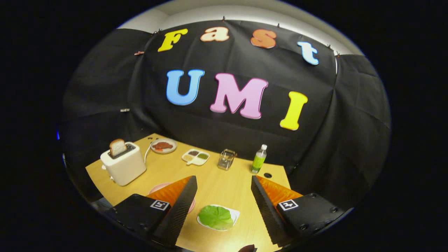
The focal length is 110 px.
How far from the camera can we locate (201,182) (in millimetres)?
502

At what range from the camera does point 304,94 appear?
0.640 metres

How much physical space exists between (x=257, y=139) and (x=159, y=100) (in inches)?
35.30

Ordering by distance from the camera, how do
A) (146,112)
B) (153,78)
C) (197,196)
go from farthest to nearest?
(146,112) → (153,78) → (197,196)

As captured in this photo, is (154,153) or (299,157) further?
(299,157)

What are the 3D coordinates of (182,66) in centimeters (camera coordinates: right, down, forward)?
(-34.9, -58.2, 71.8)

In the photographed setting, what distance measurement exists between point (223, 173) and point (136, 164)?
468 mm

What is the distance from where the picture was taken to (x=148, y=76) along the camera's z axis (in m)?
0.795

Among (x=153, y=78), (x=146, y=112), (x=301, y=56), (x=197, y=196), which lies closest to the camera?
(x=197, y=196)

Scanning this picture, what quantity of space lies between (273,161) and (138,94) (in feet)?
4.877

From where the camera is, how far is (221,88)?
0.734 metres

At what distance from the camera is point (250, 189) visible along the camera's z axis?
1.623ft

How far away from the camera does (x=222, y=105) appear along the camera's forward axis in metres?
0.774

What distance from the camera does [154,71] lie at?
2.518 ft

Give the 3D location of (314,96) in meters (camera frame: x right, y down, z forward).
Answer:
(0.637, -0.289, 0.623)

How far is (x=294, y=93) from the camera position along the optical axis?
65.4 cm

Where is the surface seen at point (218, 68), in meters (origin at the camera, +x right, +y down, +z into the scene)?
(-0.061, -0.496, 0.689)

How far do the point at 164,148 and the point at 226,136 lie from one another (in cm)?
47.3

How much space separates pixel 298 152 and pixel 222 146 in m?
0.625

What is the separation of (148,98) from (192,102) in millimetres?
506

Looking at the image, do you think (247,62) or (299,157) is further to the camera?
(299,157)

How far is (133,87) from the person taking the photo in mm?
827

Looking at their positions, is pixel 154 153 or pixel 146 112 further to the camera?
pixel 146 112
